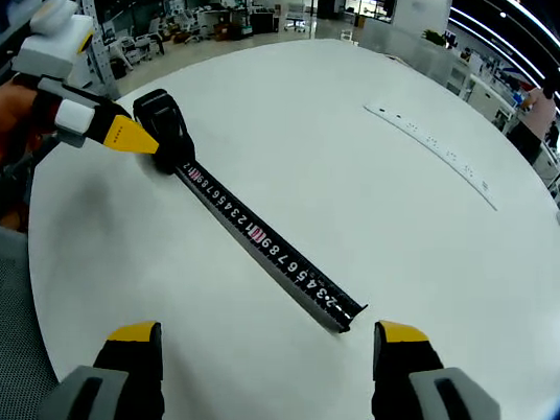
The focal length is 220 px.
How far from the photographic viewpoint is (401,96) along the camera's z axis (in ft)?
1.316

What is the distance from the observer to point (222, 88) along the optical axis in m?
0.364

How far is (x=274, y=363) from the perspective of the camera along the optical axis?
0.438 feet

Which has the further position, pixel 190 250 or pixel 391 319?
pixel 190 250

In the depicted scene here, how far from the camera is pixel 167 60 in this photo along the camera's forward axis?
2.828 m

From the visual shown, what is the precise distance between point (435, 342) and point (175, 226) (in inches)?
10.68

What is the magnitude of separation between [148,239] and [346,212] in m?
0.195

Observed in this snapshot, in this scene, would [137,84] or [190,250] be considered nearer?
[190,250]

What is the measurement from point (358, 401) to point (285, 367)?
68 millimetres

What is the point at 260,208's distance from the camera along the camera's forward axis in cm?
21.0

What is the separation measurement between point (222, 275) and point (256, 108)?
0.257 meters

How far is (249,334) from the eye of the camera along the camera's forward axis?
145mm

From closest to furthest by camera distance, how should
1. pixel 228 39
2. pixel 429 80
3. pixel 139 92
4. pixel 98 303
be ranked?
pixel 98 303 → pixel 139 92 → pixel 429 80 → pixel 228 39

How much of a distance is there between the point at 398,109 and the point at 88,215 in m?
0.535

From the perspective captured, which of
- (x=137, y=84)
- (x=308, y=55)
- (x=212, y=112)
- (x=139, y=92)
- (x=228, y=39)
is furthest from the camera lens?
(x=228, y=39)

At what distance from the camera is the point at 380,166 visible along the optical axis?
9.96 inches

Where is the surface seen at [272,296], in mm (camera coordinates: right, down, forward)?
(-6, 67, 163)

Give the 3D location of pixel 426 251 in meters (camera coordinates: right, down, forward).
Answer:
(0.152, 0.040, 0.189)

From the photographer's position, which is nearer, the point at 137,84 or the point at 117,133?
the point at 117,133

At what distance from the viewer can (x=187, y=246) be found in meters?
0.184

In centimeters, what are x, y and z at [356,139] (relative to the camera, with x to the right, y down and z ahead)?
(10.6, -9.8, 28.1)

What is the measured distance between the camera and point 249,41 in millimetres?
3281

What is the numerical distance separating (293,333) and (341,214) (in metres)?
0.118
